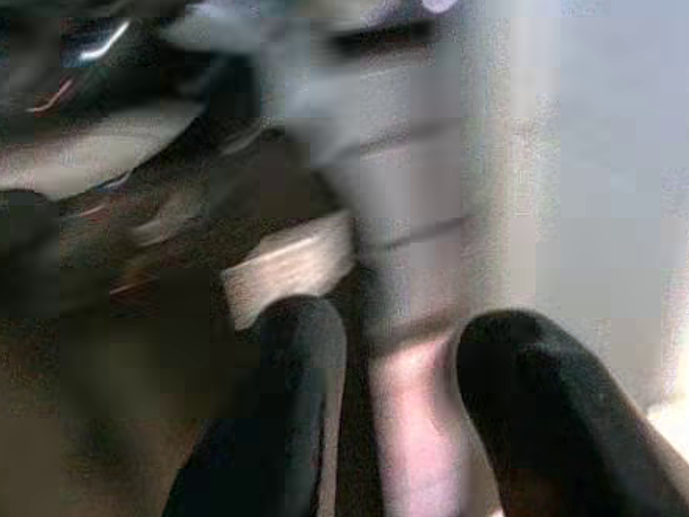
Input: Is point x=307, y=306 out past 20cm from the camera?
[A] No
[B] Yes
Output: A
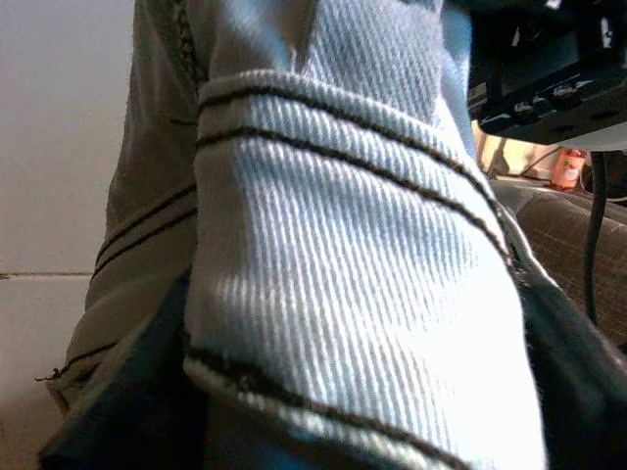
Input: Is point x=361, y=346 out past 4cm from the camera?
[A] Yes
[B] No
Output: A
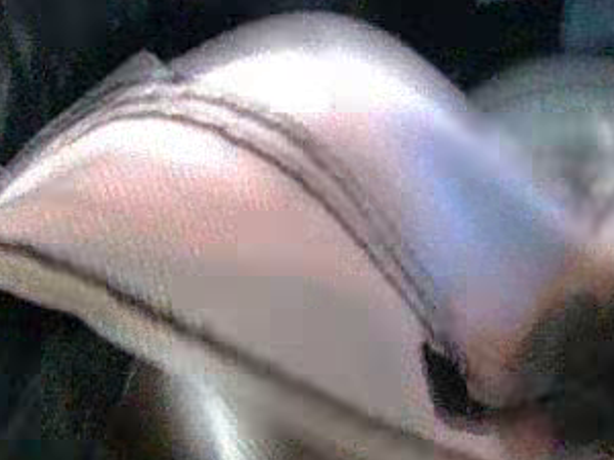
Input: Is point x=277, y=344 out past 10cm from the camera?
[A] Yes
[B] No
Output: B
